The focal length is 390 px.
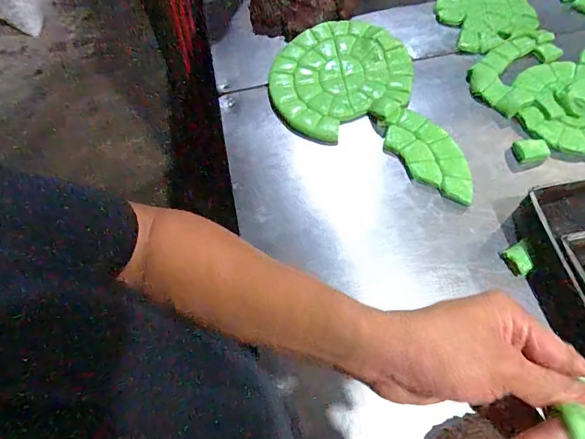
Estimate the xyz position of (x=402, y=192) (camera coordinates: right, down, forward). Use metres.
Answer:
(0.190, -0.046, 0.679)

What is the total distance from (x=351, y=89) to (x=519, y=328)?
638 millimetres

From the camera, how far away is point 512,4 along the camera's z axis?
87.8cm

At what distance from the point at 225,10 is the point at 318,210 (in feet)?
1.59

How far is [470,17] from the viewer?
2.858ft

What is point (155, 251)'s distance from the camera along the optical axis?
31.2cm

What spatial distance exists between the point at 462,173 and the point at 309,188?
262 millimetres

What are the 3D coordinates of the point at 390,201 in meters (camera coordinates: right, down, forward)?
(0.167, -0.031, 0.674)

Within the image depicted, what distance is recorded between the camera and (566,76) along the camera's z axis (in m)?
0.77

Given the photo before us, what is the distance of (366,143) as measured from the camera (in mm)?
724

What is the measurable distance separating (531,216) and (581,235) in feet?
0.24

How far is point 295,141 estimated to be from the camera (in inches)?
29.05

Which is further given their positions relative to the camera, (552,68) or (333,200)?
(552,68)

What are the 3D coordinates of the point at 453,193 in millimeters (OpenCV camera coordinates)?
(272, -45, 664)

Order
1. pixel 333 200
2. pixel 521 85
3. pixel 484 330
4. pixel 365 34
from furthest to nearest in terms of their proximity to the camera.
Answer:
1. pixel 365 34
2. pixel 521 85
3. pixel 333 200
4. pixel 484 330

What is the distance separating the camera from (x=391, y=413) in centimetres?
49.7

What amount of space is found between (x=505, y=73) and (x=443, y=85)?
0.12 meters

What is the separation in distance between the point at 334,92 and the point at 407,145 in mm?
188

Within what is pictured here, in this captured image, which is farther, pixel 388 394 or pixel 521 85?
pixel 521 85

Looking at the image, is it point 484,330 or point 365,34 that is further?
point 365,34

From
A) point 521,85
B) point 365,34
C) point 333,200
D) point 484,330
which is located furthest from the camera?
point 365,34

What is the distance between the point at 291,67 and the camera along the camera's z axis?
81.5cm

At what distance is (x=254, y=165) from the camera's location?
0.71m
